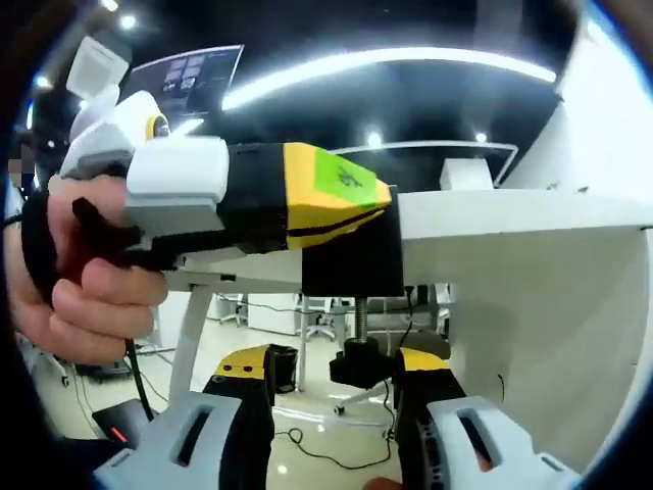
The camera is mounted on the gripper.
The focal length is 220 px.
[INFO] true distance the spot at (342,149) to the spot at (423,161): 150.5 cm
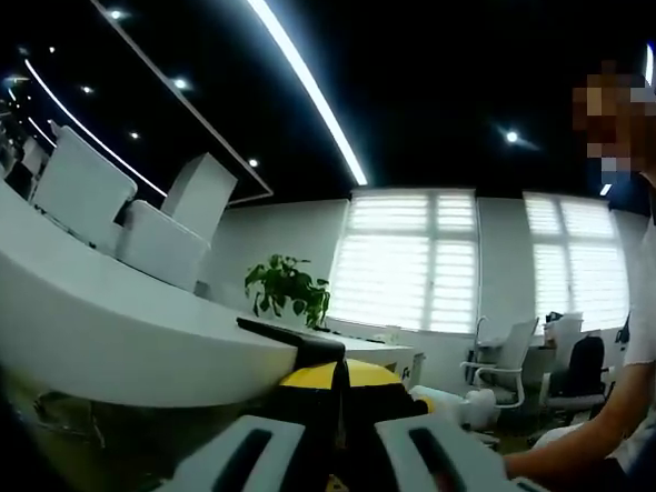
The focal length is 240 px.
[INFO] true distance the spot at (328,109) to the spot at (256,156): 165.6 cm
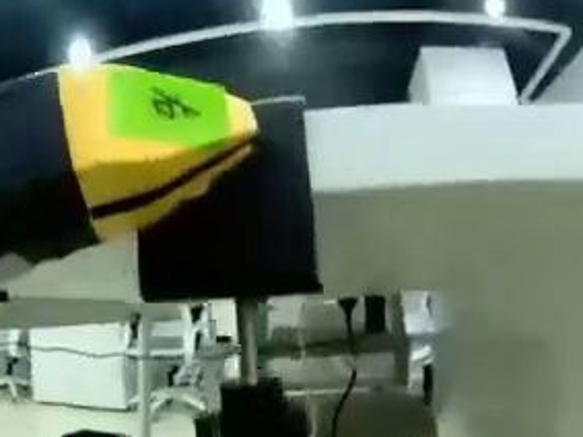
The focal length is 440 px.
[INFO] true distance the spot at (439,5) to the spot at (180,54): 212.5 cm
